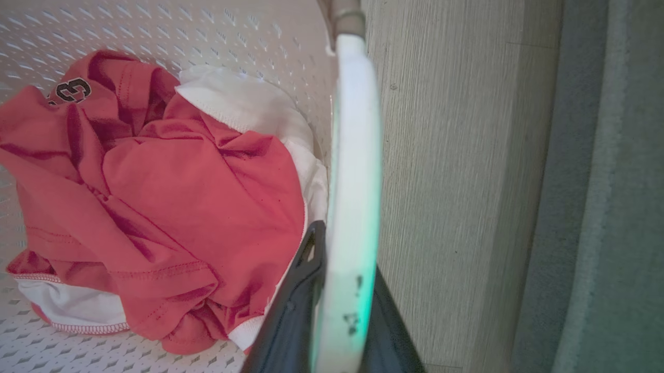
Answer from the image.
**Question:** Identify the one closer to the camera: the surface at (587, 124) or the surface at (460, 37).
**Answer:** surface at (587, 124)

**Question:** Tell me: the surface at (92, 245) or the surface at (397, 66), which is nearer the camera?
**Answer:** surface at (92, 245)

**Question:** The surface at (71, 58) is how far from the camera, in inches?
**Answer:** 7.2

**Question:** In terms of distance to the camera, which is greater: the surface at (458, 14) or the surface at (159, 188)?
**Answer:** surface at (458, 14)

**Question:** From the surface at (159, 188), how far is the surface at (458, 14), in inches?
**Answer:** 10.4

**Question:** Estimate, in the real 3D scene, the distance from the surface at (92, 245) to the surface at (71, 58). Measure in inches.
**Answer:** 5.7

